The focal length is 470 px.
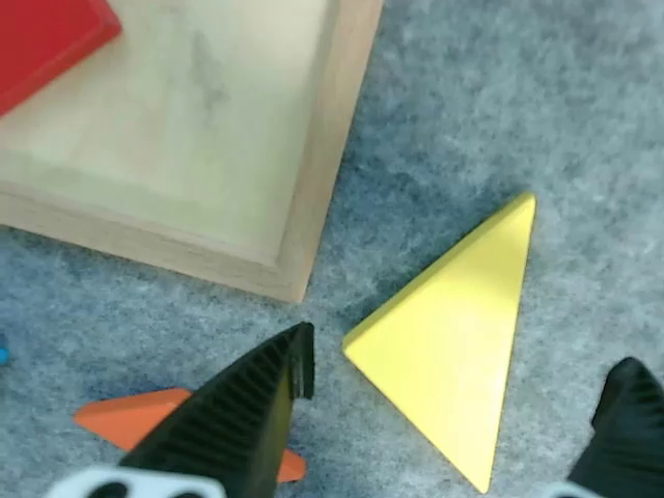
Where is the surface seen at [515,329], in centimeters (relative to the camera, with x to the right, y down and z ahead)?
(5.2, 2.4, 14.2)

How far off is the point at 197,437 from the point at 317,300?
2.51 inches

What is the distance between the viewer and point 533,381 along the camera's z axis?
147 mm

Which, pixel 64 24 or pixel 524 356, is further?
pixel 524 356

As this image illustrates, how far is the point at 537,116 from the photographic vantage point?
12.5 cm

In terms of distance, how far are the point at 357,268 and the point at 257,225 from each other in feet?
0.104

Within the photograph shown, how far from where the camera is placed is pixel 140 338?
0.147 meters

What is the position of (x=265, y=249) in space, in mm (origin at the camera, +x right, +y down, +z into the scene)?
(-23, 0, 136)

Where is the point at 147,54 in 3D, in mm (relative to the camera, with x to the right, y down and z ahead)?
(-52, -51, 124)

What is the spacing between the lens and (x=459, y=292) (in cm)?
13.0

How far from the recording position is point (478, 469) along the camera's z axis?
14.6 centimetres

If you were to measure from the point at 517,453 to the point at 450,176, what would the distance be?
0.309ft

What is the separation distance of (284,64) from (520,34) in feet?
0.200

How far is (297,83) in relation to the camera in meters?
0.124

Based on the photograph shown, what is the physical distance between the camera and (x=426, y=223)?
5.29 inches

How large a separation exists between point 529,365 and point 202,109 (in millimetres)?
122

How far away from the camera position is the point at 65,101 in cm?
12.7

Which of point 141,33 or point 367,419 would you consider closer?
point 141,33

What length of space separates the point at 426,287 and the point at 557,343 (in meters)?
0.047

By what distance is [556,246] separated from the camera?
135 mm

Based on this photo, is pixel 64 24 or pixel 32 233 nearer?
pixel 64 24
